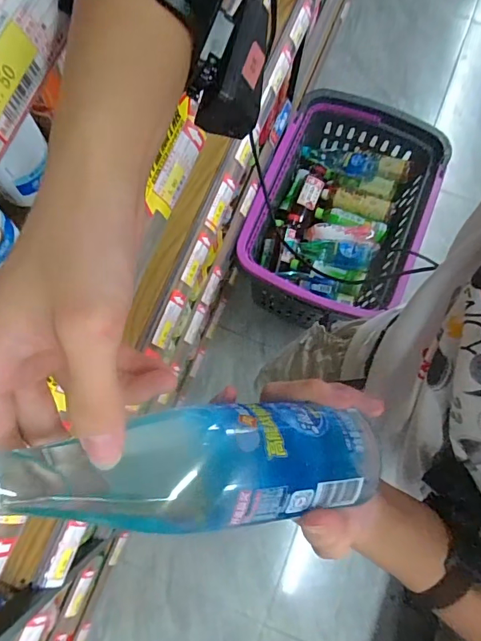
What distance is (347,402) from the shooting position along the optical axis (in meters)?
0.280

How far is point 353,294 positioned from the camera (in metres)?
1.272

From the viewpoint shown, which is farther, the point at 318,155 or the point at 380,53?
the point at 380,53

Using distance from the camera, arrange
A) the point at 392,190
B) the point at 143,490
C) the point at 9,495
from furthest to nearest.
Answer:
1. the point at 392,190
2. the point at 143,490
3. the point at 9,495

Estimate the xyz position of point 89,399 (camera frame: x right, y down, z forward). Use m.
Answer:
(-0.059, 0.031, 0.174)

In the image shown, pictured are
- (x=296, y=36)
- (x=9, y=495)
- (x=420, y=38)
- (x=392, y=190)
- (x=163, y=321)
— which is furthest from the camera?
(x=420, y=38)

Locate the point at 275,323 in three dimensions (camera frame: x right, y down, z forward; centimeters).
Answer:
(11.9, 1.2, 158.8)

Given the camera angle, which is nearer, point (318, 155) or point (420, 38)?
point (318, 155)

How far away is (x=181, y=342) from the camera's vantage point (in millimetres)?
1048

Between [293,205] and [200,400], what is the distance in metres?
0.675

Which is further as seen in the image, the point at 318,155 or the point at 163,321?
the point at 318,155

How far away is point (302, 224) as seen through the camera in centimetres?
137.3

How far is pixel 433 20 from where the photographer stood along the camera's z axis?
1.801 meters

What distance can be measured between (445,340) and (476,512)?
5.56 inches

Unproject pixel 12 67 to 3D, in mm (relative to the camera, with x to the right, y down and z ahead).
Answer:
(-102, -113, 198)

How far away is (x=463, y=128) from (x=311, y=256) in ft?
3.959

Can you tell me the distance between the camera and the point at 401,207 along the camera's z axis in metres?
1.335

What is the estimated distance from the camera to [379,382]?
18.29 inches

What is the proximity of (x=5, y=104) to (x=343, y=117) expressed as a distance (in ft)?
4.373

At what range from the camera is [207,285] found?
43.31 inches

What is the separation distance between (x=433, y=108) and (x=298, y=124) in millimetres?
1099

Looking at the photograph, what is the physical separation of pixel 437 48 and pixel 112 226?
218.7 centimetres

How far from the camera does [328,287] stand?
1.231 meters
